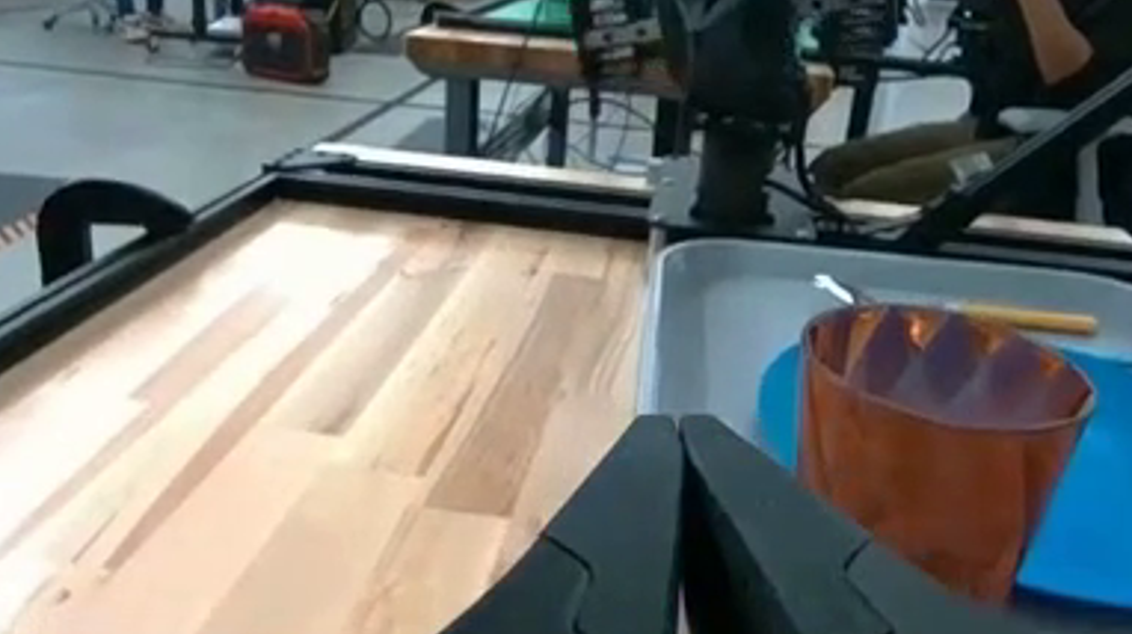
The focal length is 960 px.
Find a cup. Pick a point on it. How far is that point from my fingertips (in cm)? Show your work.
Where the fingertips would meet: at (685, 463), depth: about 11.0 cm
Cup: at (917, 431), depth: about 28.0 cm
Ahead = object depth - fingertip depth = 28.0 - 11.0 = 17.0 cm
Right of the fingertips: about 8.4 cm
Down from the fingertips: about 2.1 cm
Distance = sqrt(ahead^2 + right^2 + down^2) = sqrt(17.0^2 + 8.4^2 + 2.1^2) = 19.1 cm
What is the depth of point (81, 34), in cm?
549.9
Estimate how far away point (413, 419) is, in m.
0.48
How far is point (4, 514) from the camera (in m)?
0.39
